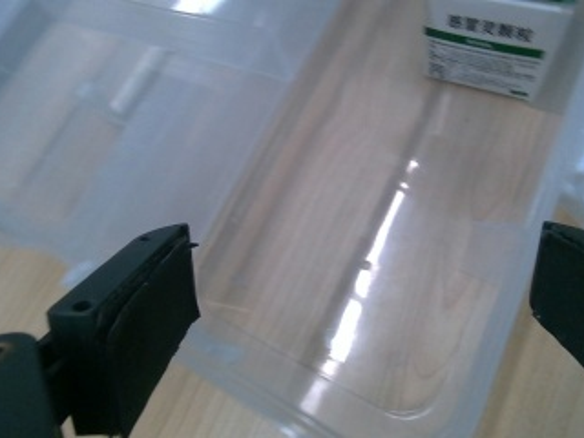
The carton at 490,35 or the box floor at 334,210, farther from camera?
The box floor
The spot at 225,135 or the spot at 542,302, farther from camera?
The spot at 225,135
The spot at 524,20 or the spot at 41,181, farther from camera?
The spot at 41,181
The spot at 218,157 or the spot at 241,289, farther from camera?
The spot at 218,157
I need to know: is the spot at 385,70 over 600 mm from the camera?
No
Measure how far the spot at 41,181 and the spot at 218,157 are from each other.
172 mm
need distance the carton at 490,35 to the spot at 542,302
191 mm
